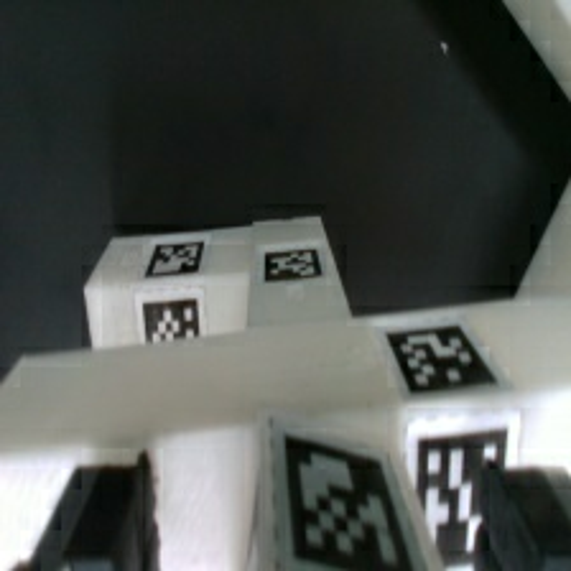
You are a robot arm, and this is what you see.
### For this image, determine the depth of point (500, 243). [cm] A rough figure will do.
18

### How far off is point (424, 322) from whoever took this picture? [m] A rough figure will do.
0.11

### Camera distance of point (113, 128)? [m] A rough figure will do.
0.17

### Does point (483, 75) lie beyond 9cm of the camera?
yes

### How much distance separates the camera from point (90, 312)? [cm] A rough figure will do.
15

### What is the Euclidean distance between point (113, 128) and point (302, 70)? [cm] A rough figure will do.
8

